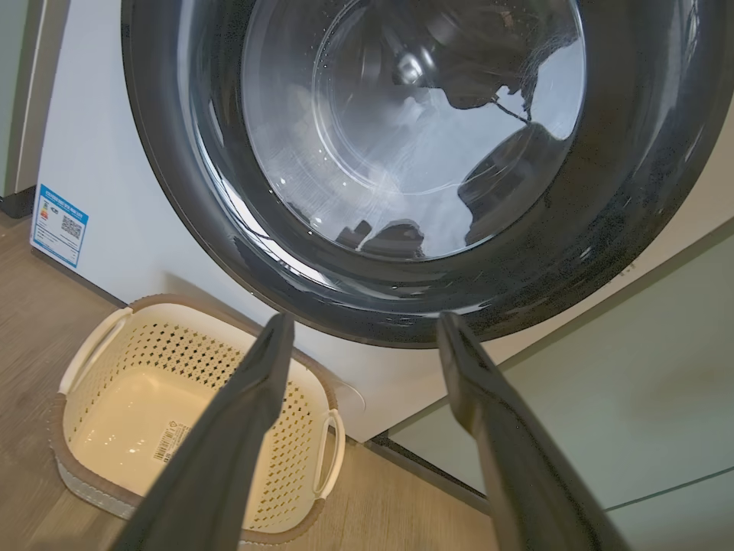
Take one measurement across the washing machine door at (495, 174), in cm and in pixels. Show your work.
True span ≈ 48.2 cm
Opposite edges: (155, 174), (699, 174)
Apparent span = 699 − 155 = 544 px
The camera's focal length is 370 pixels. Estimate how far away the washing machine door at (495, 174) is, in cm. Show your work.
Depth = focal length × true span / apparent span = 370 × 48.2 / 544 = 32.8 cm
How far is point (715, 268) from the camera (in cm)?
35.2
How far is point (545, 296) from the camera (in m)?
0.362
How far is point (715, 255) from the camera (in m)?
0.344
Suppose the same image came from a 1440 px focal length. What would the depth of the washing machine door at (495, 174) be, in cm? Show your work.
Depth = focal length × true span / apparent span = 1440 × 48.2 / 544 = 127.6 cm
